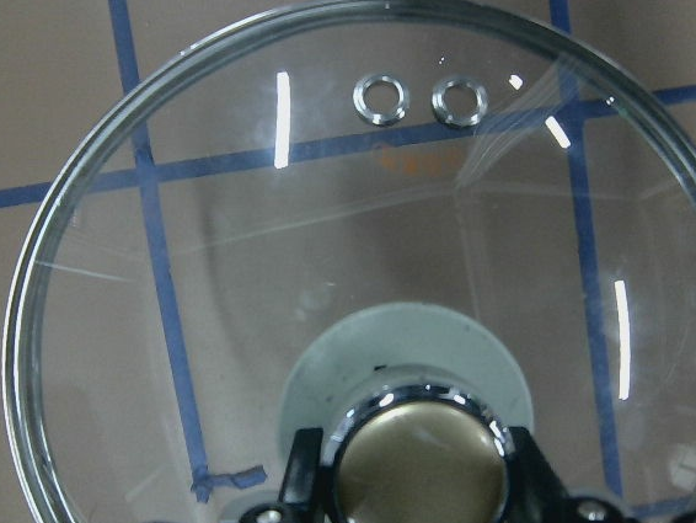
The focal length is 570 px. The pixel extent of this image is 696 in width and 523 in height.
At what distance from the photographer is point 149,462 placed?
334 millimetres

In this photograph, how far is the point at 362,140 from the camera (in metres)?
0.311

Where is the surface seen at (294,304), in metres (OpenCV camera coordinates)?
(-0.030, 0.024, 0.322)

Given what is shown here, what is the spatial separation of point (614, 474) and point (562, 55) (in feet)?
0.837

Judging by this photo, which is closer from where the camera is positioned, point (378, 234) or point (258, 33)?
point (258, 33)

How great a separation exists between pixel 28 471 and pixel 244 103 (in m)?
0.201

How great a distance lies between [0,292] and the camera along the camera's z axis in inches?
12.79

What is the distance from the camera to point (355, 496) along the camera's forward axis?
0.129 m

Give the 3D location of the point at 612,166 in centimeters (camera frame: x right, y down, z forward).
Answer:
(14.7, -5.3, 31.0)

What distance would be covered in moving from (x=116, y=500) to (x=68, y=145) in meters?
0.204

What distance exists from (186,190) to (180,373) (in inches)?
4.09

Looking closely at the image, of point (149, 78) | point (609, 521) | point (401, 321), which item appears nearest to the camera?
point (609, 521)

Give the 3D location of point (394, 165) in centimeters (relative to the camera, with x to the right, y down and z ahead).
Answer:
(2.5, -5.3, 31.2)

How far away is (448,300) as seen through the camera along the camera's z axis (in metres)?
0.320

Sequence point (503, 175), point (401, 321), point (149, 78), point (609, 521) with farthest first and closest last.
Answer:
1. point (503, 175)
2. point (149, 78)
3. point (401, 321)
4. point (609, 521)

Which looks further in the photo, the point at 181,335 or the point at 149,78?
the point at 181,335

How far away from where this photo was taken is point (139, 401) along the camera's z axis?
0.330 metres

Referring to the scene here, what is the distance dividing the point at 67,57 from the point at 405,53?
18.2cm

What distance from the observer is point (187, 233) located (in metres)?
0.319

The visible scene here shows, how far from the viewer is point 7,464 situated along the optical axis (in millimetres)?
335

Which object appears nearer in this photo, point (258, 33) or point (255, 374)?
point (258, 33)

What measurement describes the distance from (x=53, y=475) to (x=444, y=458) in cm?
13.9

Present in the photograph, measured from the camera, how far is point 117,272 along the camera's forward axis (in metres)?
0.322
